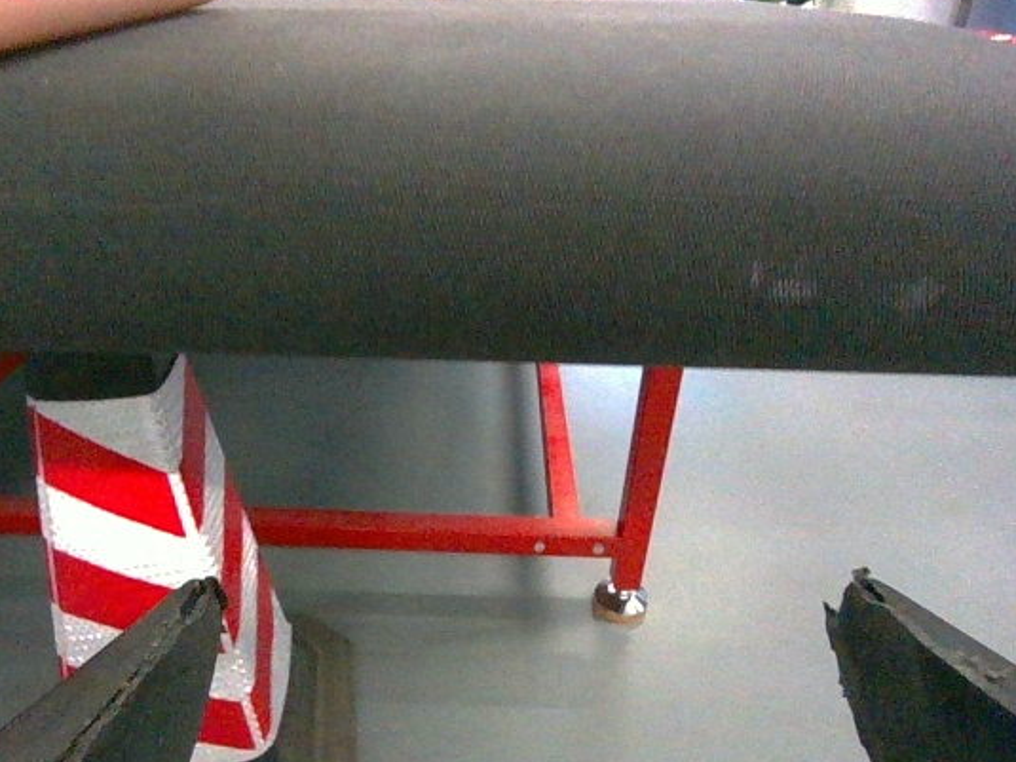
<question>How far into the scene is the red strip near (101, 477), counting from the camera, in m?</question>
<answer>Around 0.63 m.</answer>
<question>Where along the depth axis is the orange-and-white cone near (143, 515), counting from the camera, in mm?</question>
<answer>Around 652 mm.</answer>
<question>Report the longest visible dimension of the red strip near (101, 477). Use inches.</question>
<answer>Around 5 in.</answer>
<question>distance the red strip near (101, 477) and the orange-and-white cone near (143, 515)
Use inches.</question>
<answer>Around 2 in.</answer>
